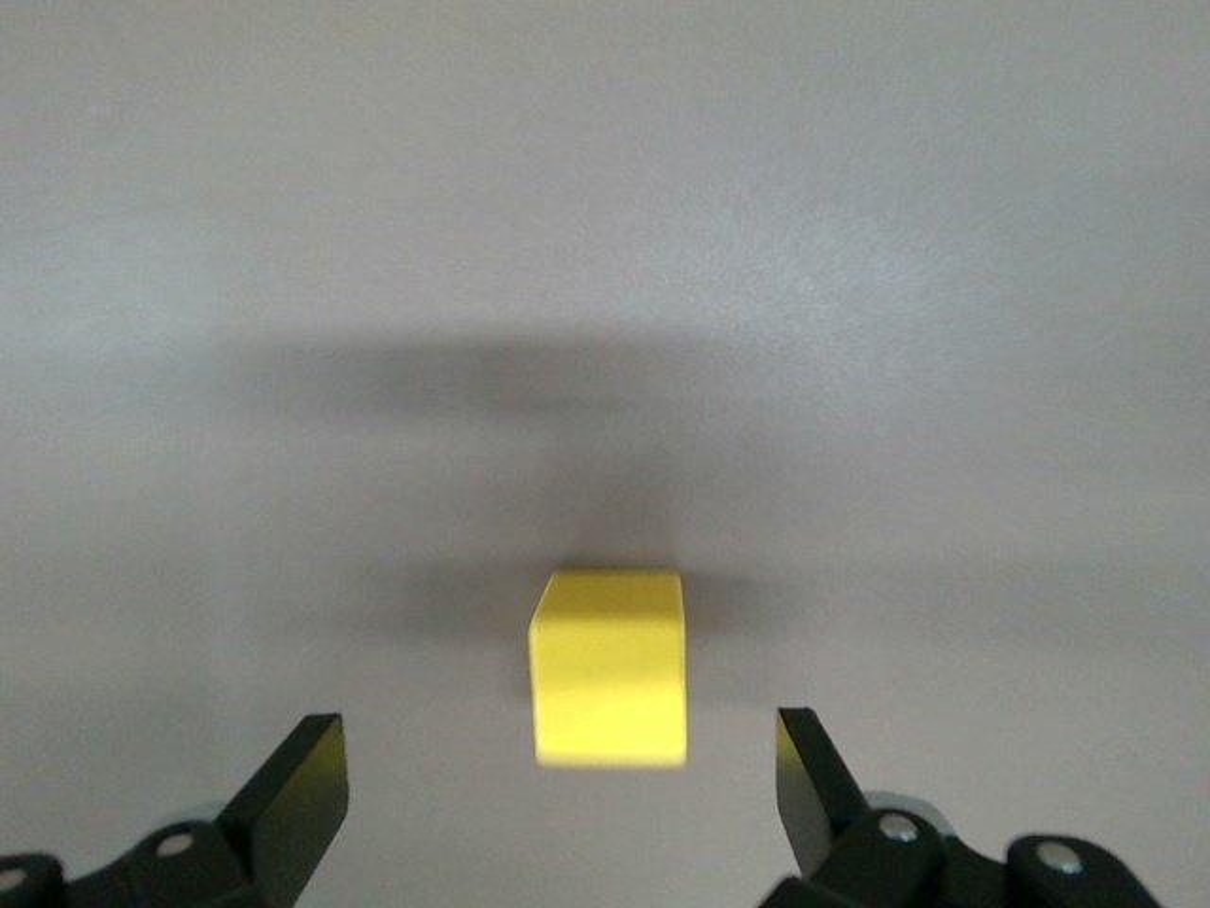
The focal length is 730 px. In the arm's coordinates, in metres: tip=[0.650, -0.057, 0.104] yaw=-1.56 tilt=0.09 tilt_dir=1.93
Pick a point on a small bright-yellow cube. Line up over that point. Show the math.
Small bright-yellow cube: at (609, 666)
Spot straight below the gripper: (593, 605)
Offset right in the image ≈ 0.005 m
Offset up in the image ≈ -0.017 m
Image right, in the arm's axes = (cos(yaw), sin(yaw)) = (cos(-1.56), sin(-1.56)) = (0.011, -1.000)
Image up, in the arm's axes = (-sin(yaw), cos(yaw)) = (1.000, 0.011)
Move = offset right × image right + offset up × image up = 0.005 × (0.011, -1.000) + (-0.017) × (1.000, 0.011) = (-0.017, -0.005) m
Target = tip + move = (0.650, -0.057) + (-0.017, -0.005) = (0.633, -0.062) m
Distance to move = √((-0.017)² + (-0.005)²) = 0.018 m
Already lined up (within 0.02 m)? 0.018 < 0.02, so yes
